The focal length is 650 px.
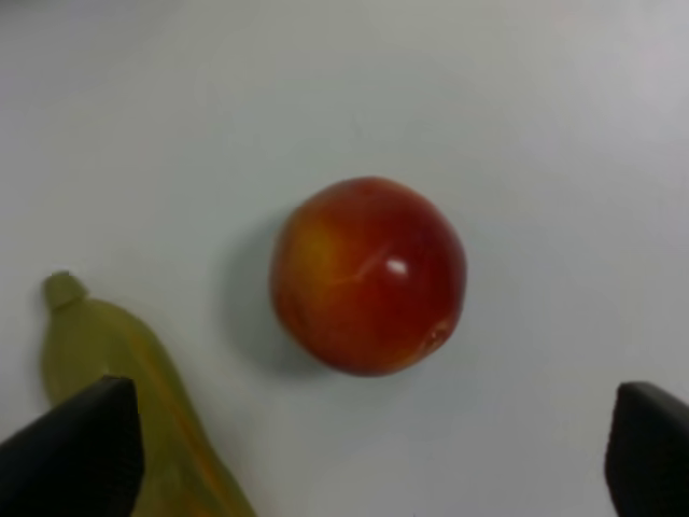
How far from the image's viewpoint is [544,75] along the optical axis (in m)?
0.273

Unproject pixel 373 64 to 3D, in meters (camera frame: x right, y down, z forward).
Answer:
(0.009, -0.082, 0.270)

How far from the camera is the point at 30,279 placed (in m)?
0.271

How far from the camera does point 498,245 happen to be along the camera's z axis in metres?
0.282

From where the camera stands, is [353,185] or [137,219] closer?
[353,185]

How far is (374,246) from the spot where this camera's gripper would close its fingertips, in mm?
91

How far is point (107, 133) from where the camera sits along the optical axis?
0.267 metres

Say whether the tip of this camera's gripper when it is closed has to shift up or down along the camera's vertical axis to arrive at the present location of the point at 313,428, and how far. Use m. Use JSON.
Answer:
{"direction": "down", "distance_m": 0.045}

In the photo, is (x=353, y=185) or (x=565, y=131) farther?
(x=565, y=131)

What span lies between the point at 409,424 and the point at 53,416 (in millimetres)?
210

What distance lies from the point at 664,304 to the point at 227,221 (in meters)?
0.192

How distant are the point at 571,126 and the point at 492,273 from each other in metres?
0.069

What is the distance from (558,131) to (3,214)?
23.0cm

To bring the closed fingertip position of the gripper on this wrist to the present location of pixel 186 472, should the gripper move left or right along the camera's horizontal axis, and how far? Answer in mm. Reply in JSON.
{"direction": "left", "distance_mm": 63}

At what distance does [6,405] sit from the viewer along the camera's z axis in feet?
0.919

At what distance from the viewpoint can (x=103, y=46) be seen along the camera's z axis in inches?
10.36

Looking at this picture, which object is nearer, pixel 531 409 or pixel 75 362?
pixel 75 362

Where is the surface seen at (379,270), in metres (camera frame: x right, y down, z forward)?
(0.009, 0.003, 0.206)

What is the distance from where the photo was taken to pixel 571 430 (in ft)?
0.976

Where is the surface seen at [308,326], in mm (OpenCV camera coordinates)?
(-14, 22, 219)

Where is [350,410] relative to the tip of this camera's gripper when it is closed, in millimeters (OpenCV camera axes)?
(-3, 36, 168)

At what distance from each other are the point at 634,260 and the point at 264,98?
0.172 metres

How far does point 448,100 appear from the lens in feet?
0.897

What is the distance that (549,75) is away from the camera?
0.273m

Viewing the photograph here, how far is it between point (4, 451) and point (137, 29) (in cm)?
21.1
